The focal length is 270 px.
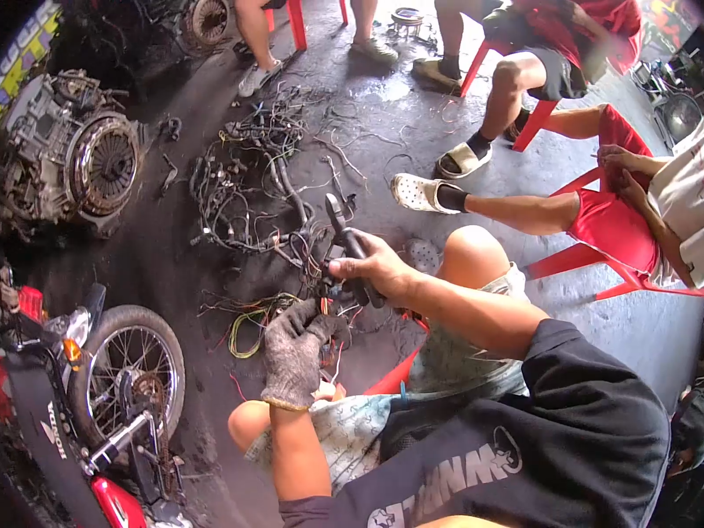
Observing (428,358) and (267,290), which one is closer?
(428,358)

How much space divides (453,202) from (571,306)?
707mm

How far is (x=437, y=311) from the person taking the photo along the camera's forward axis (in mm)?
326

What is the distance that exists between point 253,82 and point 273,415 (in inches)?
55.64

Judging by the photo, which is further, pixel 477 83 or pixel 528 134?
pixel 477 83

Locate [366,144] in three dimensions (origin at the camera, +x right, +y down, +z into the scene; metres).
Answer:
(0.054, -0.480, 1.011)

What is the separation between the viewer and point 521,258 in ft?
2.988

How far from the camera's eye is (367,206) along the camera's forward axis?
96.7 cm

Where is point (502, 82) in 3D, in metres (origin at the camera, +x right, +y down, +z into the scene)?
(0.400, -0.495, 0.525)

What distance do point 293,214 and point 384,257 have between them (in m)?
0.715

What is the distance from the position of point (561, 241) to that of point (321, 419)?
1105mm

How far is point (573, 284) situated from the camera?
857mm

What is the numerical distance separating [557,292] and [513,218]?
46.2 centimetres

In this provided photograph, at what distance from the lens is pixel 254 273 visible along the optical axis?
0.967 meters

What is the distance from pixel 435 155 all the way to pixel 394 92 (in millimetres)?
394

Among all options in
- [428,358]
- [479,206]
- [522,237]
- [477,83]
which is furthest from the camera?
[477,83]

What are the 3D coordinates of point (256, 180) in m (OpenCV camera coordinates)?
(-0.378, -0.331, 0.989)

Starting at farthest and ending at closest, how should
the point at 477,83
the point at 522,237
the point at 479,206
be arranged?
1. the point at 477,83
2. the point at 522,237
3. the point at 479,206

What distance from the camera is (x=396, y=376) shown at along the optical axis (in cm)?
51.5

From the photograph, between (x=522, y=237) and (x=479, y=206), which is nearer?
(x=479, y=206)

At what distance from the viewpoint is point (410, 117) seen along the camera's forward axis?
102.4 cm

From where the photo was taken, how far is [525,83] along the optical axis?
49.7 centimetres

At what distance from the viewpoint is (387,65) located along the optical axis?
1.114 meters
